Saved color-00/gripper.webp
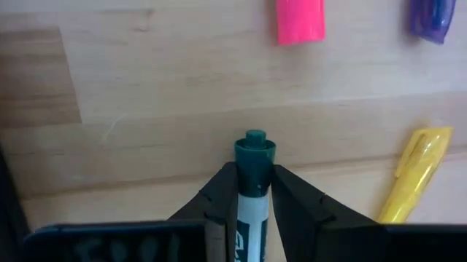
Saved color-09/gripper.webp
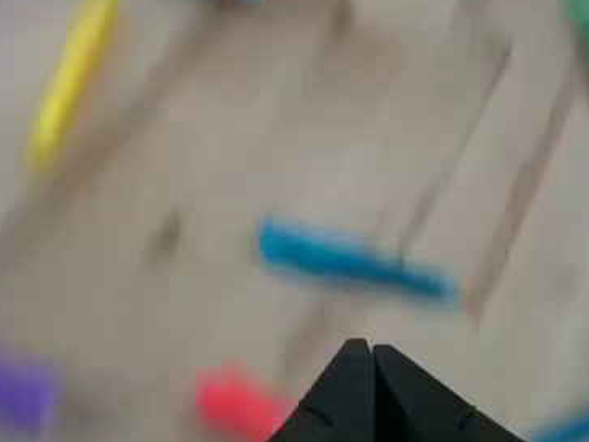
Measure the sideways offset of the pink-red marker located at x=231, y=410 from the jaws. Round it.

4 centimetres left.

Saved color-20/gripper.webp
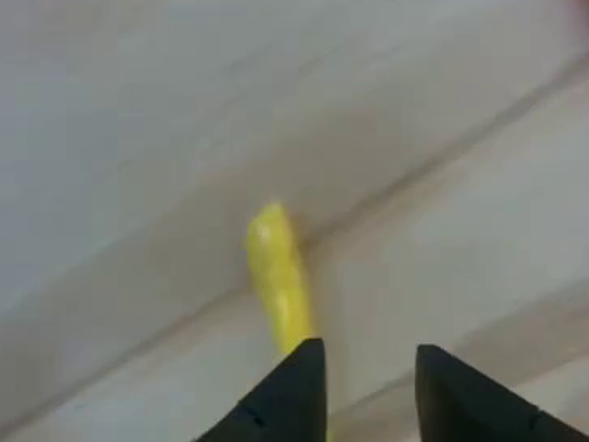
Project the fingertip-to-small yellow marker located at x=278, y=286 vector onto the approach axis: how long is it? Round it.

5 centimetres.

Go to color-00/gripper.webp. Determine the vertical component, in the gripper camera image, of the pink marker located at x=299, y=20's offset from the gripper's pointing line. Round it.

6 centimetres up.

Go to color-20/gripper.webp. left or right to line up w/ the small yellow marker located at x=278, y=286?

Left.

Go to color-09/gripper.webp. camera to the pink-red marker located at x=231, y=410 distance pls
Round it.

17 centimetres.

